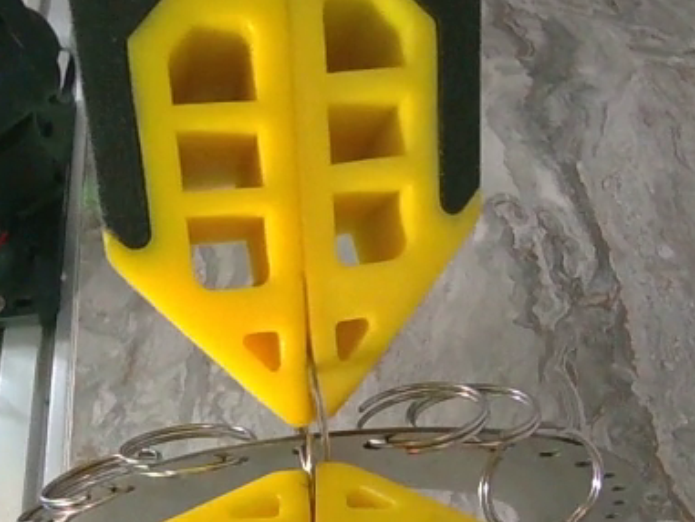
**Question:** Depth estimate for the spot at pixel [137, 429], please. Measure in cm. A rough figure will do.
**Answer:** Somewhere near 37 cm.

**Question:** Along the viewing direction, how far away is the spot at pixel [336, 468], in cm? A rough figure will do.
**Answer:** It's about 9 cm away.

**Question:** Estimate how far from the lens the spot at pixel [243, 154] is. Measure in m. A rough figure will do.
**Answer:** Estimated at 0.09 m.

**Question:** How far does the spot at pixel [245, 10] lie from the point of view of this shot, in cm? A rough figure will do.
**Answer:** Maybe 8 cm.

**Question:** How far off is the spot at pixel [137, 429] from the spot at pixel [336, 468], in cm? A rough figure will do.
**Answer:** Straight line: 31 cm.

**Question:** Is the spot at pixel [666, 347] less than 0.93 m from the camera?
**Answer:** yep

